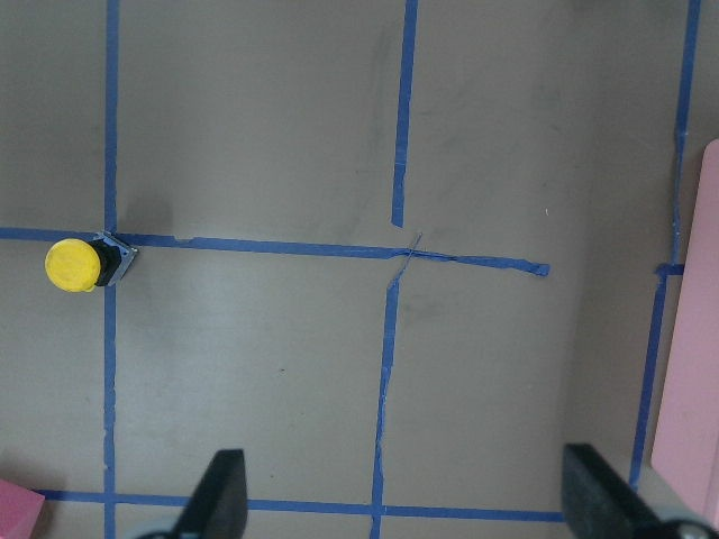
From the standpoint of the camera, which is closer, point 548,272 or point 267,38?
point 267,38

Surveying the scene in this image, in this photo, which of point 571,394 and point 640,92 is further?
point 571,394

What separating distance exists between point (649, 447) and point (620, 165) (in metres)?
0.26

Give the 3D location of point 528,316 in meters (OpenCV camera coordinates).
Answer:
(0.147, 0.039, 0.457)

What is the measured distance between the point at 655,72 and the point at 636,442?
32.6cm

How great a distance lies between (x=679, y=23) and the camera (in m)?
0.43

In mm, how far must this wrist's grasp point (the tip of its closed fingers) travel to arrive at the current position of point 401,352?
300

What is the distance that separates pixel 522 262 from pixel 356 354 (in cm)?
16.5

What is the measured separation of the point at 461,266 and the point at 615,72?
0.672 ft

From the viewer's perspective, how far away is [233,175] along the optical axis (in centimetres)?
43.7

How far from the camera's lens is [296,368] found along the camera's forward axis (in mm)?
460

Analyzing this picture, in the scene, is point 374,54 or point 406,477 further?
point 406,477

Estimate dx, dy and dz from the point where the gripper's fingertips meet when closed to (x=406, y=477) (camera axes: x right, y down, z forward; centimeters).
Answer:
(2.9, 13.0, 31.4)

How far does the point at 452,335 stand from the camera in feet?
1.50

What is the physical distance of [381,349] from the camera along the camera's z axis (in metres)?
0.46

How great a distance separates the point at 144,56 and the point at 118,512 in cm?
40.1

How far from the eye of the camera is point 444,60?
0.43 m

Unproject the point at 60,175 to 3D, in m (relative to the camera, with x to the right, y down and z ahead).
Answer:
(-0.251, -0.080, 0.435)

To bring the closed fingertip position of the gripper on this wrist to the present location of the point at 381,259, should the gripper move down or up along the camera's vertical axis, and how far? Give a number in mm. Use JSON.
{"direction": "up", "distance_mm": 67}

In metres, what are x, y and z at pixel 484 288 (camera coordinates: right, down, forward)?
(0.108, 0.015, 0.454)

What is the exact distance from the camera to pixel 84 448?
0.47 metres

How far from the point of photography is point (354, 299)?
0.45m

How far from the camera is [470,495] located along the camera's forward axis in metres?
0.48

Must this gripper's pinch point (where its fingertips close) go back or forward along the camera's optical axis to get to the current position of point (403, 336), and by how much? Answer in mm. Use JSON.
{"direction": "forward", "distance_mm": 297}

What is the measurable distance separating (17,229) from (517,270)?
42.8 centimetres
